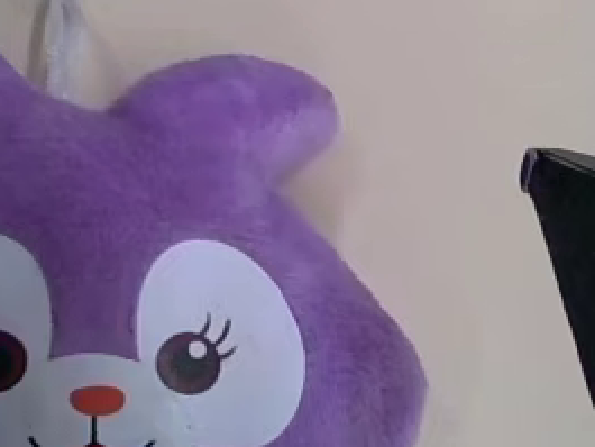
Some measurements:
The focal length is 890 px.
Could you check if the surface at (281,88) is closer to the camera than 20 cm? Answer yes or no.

yes

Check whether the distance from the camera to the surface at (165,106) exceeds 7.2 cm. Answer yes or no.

yes

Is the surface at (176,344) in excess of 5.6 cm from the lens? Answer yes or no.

yes

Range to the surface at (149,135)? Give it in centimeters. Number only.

12.4

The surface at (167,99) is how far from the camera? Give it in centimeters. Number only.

12.7

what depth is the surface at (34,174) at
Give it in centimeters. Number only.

11.7

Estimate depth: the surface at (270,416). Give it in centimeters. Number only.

11.9

